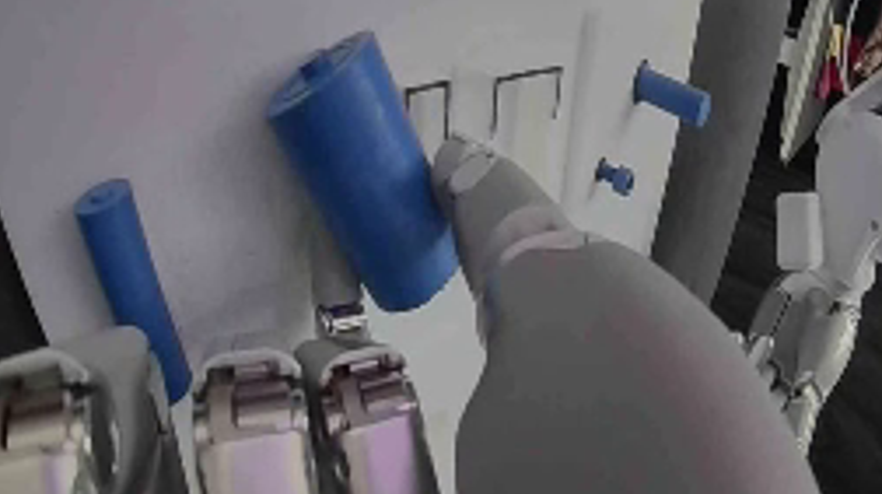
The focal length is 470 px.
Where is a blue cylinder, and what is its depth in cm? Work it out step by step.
Position in the image: (362, 173)
Opposite edges: (316, 206), (426, 151)
Size in the image = sqrt((426 - 316)^2 + (206 - 151)^2) = 123 px
True size ≈ 3.2 cm
Distance = focal length * true size / size in the image = 470 * 3.2 / 123 = 12.2 cm
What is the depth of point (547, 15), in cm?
19.2
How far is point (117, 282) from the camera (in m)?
0.095
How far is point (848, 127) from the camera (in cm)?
28.2
